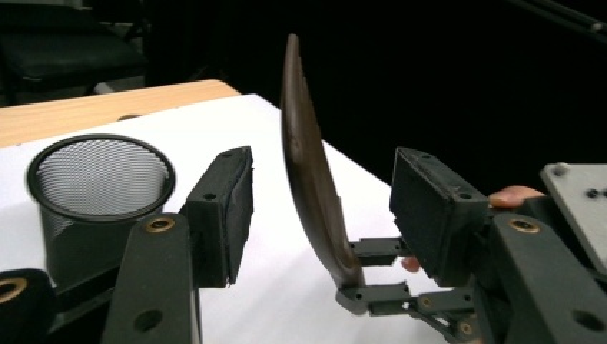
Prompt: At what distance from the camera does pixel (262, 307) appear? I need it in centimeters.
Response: 29.2cm

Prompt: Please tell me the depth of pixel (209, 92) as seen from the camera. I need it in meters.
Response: 0.605m

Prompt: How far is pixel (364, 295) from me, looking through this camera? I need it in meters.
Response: 0.169m

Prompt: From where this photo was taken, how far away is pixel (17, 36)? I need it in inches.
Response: 33.2in

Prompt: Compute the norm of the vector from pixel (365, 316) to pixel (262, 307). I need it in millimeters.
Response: 113mm

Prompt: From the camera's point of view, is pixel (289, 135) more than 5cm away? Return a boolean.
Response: True

